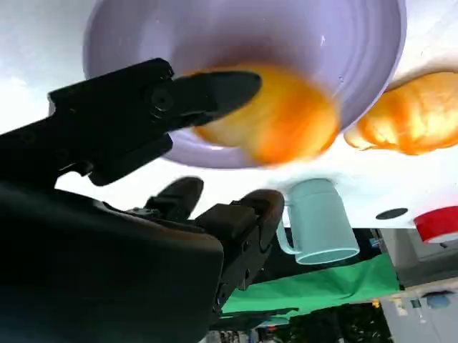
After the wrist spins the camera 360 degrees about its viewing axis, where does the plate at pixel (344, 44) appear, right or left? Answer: right
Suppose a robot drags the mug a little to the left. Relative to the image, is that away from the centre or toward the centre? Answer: toward the centre
